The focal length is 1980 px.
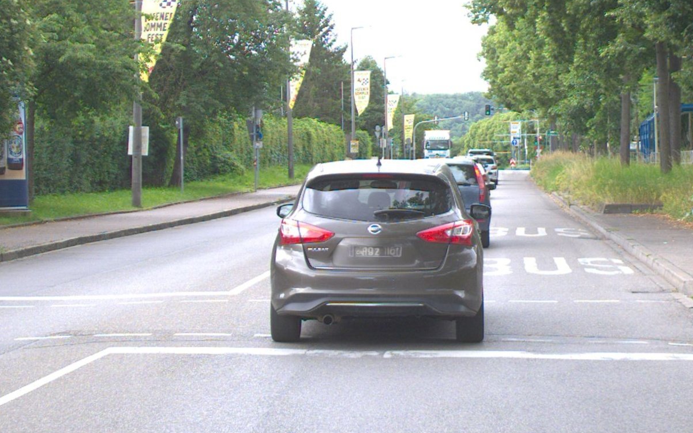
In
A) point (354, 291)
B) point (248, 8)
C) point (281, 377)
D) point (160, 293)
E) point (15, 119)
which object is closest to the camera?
point (281, 377)

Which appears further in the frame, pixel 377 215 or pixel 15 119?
pixel 15 119

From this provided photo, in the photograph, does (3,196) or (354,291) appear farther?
(3,196)

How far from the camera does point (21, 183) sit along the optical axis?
146 ft

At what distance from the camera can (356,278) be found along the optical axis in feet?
50.4

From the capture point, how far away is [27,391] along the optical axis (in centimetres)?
1319

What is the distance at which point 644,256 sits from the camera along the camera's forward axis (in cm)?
3001

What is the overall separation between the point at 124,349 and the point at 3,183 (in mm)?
29209

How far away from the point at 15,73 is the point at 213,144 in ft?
130

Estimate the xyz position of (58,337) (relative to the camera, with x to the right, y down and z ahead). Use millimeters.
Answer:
(-2501, 1046, 17243)

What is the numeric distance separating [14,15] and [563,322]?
2379cm

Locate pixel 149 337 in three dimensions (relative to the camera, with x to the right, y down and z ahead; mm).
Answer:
(-1695, 1031, 17028)

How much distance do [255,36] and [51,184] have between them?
23.6m

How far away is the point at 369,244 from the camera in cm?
1540

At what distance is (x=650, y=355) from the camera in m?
15.5

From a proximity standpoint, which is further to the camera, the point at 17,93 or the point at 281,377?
the point at 17,93

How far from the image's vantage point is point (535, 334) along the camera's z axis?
17.4 meters

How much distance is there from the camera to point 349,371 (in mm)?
14491

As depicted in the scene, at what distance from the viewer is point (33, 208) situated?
1754 inches

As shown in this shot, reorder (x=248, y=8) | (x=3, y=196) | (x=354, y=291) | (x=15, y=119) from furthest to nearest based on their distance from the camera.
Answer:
(x=248, y=8) → (x=3, y=196) → (x=15, y=119) → (x=354, y=291)

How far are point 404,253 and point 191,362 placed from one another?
1.85 meters

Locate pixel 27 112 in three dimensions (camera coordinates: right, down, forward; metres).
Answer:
(-6.68, -2.18, 41.53)

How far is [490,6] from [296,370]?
3719 cm
